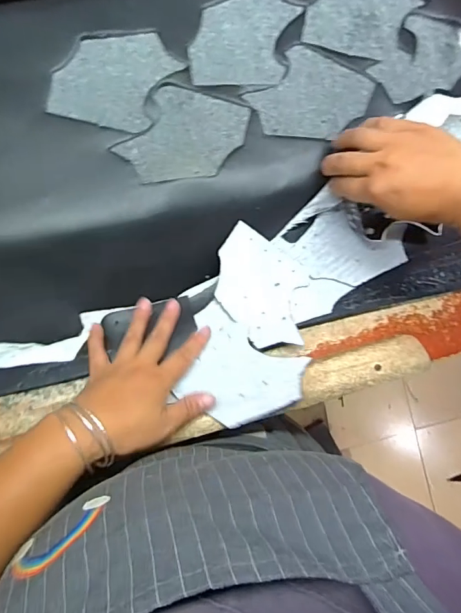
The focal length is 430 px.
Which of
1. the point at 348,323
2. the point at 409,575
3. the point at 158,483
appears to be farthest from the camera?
the point at 348,323

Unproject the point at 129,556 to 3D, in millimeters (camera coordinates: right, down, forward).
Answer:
(-50, 124, 208)

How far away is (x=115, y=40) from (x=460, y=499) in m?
1.677

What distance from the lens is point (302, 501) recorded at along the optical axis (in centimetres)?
24.3

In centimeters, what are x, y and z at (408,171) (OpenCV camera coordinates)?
(15.1, -11.5, 36.9)

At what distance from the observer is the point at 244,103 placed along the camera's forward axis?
45.5cm

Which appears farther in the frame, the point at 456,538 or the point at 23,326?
the point at 23,326

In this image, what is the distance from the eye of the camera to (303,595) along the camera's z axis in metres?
0.215

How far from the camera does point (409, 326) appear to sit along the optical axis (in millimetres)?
487

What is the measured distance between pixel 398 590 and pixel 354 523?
37mm

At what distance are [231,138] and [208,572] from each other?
396 mm

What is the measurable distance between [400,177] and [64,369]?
36.8 centimetres

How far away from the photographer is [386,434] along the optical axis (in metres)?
1.506

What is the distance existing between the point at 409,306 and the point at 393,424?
46.19 inches

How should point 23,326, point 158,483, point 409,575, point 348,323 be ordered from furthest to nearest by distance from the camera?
point 348,323 → point 23,326 → point 158,483 → point 409,575

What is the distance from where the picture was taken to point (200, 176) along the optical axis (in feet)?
1.454

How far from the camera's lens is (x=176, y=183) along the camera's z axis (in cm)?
44.2

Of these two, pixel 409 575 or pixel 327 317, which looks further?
pixel 327 317

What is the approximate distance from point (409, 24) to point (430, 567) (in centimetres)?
53.5

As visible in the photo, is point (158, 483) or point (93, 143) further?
point (93, 143)

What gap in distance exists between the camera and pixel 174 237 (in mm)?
445

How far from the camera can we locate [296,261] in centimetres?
48.1

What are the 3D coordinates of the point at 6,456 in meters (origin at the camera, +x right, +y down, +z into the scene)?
(-0.177, 0.118, 0.330)
